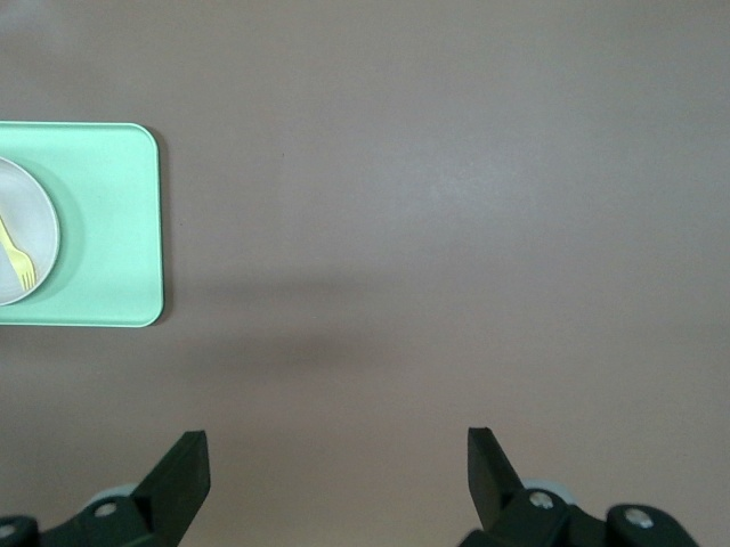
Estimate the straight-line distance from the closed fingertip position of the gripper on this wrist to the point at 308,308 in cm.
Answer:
43.1

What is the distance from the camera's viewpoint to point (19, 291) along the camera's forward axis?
59.0cm

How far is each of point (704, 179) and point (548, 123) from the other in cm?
21.2

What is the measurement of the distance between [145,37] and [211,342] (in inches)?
15.79

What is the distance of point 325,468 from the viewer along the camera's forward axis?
617 mm

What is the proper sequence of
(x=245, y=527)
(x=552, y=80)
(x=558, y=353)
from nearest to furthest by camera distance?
(x=552, y=80), (x=558, y=353), (x=245, y=527)

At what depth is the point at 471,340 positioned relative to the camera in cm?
58.8

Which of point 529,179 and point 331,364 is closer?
point 529,179

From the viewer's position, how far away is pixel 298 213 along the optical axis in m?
0.574

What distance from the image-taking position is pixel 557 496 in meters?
0.105

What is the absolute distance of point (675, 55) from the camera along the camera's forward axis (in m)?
0.537

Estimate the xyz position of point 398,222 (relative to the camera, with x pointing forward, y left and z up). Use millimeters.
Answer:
(572, -40, 68)

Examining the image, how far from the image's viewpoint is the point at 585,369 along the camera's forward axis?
1.933 ft

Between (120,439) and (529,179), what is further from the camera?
(120,439)

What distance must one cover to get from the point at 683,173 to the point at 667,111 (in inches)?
3.20

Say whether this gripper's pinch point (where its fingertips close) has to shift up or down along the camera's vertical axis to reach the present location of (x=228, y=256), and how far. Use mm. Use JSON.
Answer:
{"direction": "up", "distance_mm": 84}

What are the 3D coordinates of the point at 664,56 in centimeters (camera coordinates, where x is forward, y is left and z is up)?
(53.8, -36.5, 27.0)

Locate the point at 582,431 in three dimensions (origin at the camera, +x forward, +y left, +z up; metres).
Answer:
(0.600, -0.294, -0.214)

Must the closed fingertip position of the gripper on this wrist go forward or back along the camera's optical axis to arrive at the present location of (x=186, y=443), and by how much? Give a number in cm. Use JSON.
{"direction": "back", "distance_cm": 2.7}

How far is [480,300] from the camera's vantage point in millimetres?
581

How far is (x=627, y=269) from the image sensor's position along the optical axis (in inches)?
22.49

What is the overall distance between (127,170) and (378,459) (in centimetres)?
51.4

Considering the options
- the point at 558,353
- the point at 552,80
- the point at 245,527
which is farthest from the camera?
the point at 245,527

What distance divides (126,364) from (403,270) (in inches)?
15.85

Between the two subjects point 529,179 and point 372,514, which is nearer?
point 529,179

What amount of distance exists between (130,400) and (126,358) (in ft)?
0.200

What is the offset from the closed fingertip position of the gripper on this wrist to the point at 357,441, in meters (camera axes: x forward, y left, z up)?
(0.446, 0.004, -0.171)
